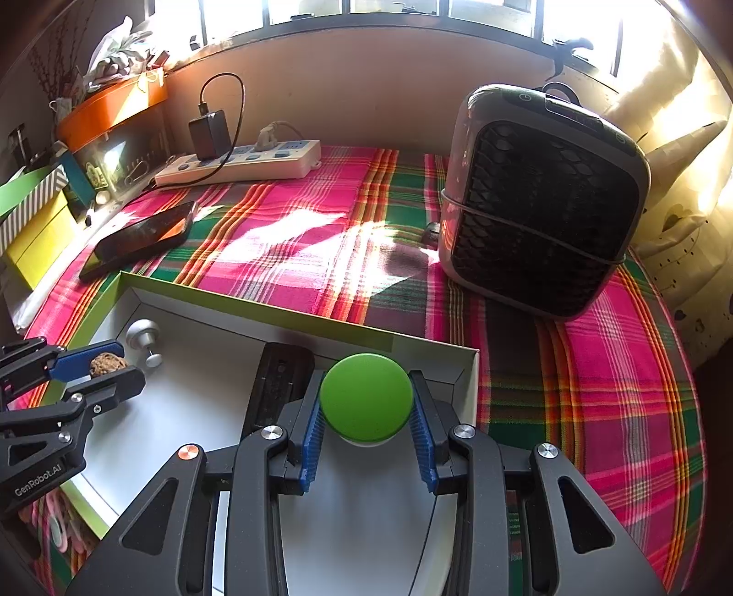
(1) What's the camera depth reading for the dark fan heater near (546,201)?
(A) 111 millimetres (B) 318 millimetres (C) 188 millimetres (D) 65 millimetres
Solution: A
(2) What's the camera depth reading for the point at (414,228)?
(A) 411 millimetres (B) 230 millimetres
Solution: B
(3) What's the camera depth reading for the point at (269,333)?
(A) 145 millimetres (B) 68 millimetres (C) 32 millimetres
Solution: A
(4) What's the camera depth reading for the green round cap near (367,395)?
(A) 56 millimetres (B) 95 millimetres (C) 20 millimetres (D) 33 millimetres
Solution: B
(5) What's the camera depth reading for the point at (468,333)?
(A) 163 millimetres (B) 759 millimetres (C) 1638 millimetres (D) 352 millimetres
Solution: A
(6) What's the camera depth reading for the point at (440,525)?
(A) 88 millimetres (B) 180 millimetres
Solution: A
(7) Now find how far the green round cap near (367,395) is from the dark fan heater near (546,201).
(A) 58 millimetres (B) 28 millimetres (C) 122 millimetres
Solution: C
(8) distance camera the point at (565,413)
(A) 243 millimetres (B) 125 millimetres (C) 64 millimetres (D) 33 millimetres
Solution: B
